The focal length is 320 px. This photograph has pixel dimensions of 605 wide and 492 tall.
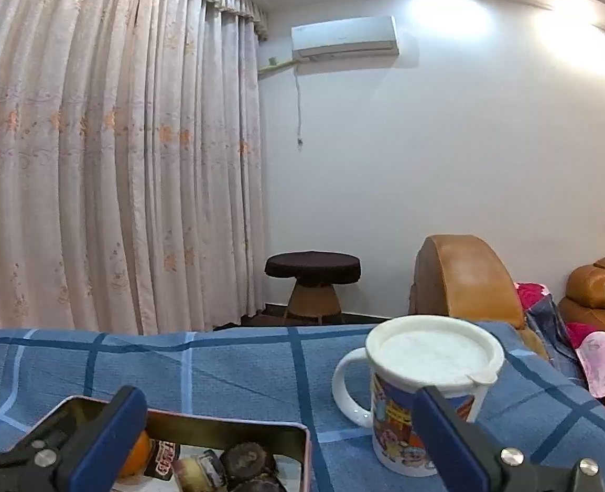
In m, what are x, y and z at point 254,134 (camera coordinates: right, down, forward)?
(-0.354, -0.865, 2.353)

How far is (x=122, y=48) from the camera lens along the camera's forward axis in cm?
115.2

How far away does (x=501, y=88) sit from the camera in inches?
73.09

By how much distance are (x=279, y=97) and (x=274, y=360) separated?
2.587 meters

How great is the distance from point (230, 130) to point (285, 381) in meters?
2.115

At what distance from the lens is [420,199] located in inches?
87.83

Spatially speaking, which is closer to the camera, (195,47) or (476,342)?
(476,342)

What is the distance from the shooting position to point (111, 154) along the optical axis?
1.173m

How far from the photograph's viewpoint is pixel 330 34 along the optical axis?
6.885 feet

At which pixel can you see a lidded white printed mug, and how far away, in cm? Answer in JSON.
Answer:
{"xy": [395, 416], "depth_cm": 17.9}

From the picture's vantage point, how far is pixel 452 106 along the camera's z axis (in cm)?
202.8

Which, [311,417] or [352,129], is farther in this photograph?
[352,129]

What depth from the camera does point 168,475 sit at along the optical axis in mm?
173

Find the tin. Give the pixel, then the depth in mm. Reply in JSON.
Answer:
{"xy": [233, 426], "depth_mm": 190}

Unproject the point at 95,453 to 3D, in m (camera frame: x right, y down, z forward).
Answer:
(-0.055, 0.053, 0.058)

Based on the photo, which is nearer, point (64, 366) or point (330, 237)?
point (64, 366)

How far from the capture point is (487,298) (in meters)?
0.950

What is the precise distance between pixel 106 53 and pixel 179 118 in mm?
599

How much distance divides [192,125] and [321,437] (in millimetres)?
1870
